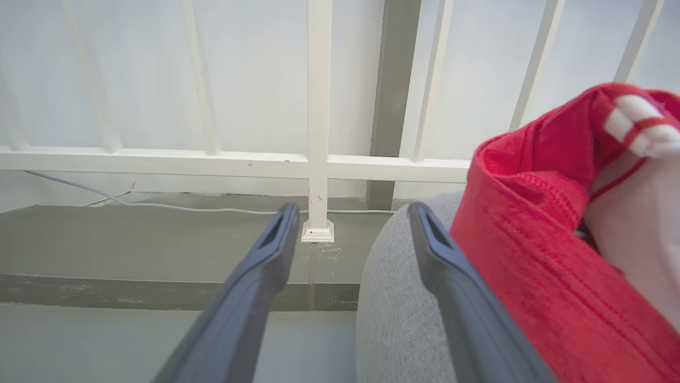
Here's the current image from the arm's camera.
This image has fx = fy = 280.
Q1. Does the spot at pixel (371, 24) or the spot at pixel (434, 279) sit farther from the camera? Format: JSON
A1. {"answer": "spot at pixel (371, 24)"}

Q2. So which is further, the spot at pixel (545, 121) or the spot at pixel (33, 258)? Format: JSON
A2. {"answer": "spot at pixel (33, 258)"}

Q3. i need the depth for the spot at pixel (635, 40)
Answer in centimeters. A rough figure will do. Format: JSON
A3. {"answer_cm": 47}

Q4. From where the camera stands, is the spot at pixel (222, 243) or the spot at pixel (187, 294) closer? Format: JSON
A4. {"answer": "spot at pixel (187, 294)"}

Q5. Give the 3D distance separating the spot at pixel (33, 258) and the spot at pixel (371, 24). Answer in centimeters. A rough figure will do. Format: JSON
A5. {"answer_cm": 88}

